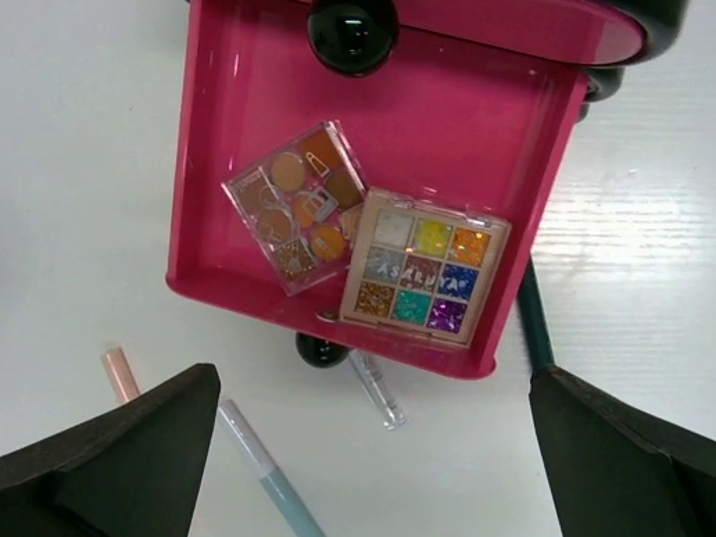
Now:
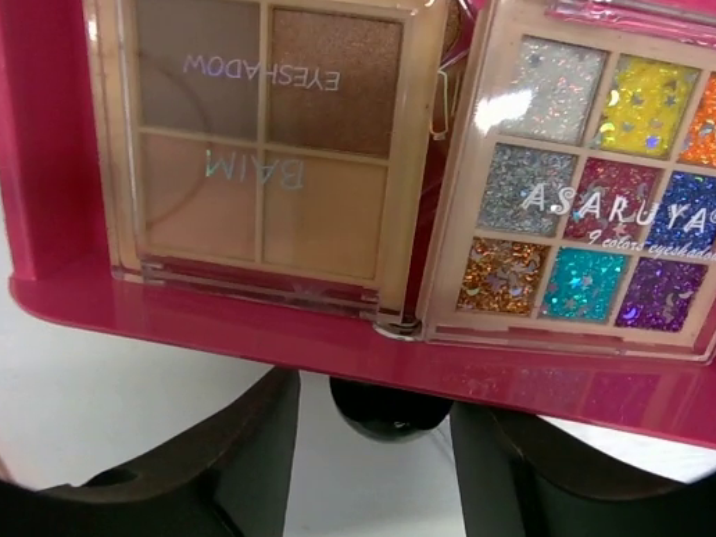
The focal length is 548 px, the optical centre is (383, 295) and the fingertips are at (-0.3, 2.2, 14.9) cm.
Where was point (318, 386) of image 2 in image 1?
[289, 336]
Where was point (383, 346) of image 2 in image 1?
[321, 322]
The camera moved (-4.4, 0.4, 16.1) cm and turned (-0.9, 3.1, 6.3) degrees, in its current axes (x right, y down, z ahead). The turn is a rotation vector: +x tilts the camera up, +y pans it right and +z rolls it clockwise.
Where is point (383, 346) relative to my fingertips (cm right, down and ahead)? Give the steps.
In image 1: (321, 322)
Lens distortion: small
Corrected for the turn = (321, 322) rotated by (0.9, -3.1, -6.3) degrees = (294, 322)
Shift in x = 294 − 383 = -89 px
Pixels from centre = 294 − 383 = -89 px
Depth = (focal length × move right − pixels from centre × move ahead) ÷ shift = (548 × (-4.4) − (-89) × 16.1) ÷ (-89) = (-2411.2 − (-1432.9)) ÷ (-89) = -978.3 ÷ (-89) = 11.0 cm
Right of the camera = (x − centre x) × depth ÷ focal length = (383 − 383) × 11.0 ÷ 548 = 0.0 cm
Down from the camera = (y − centre y) × depth ÷ focal length = (346 − 295) × 11.0 ÷ 548 = 1.0 cm
Offset = (right, down, depth) − fingertips = (0.0, 1.0, 11.0) − (-0.3, 2.2, 14.9) = (0.3, -1.2, -3.9) cm
Is that point where the fingertips would close? no
